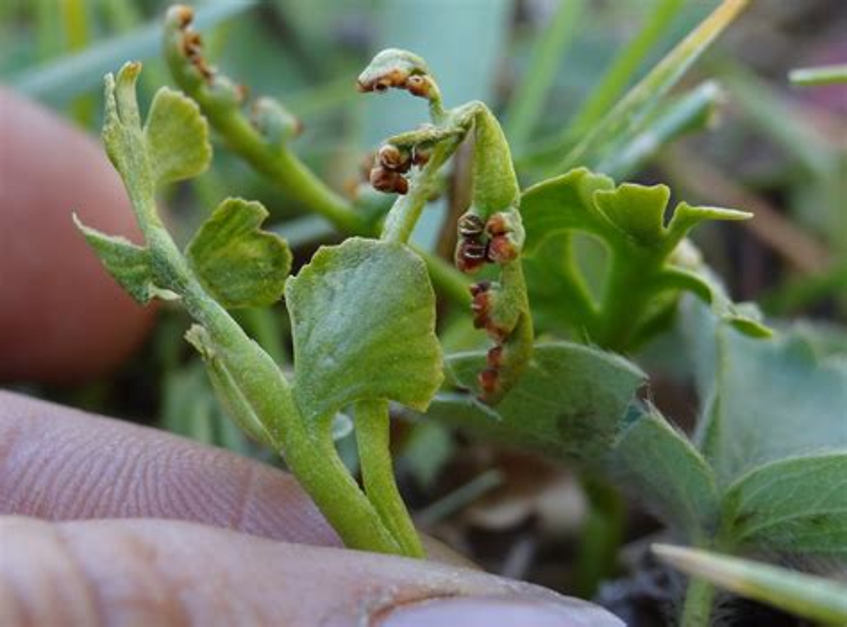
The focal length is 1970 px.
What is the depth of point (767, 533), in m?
0.132
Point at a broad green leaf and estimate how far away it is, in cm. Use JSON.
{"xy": [629, 258], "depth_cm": 13.8}
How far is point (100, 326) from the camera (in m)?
0.205
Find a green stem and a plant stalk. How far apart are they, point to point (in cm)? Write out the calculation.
Green stem: at (268, 401), depth ≈ 12.1 cm
Plant stalk: at (383, 474), depth ≈ 12.2 cm
Offset in the image plane ≈ 0.8 cm
Depth offset = 12.2 - 12.1 = 0.1 cm
Straight-line distance = √(offset in the image plane² + depth offset²) = √(0.8² + 0.1²) = 0.8 cm
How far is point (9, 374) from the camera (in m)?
0.205
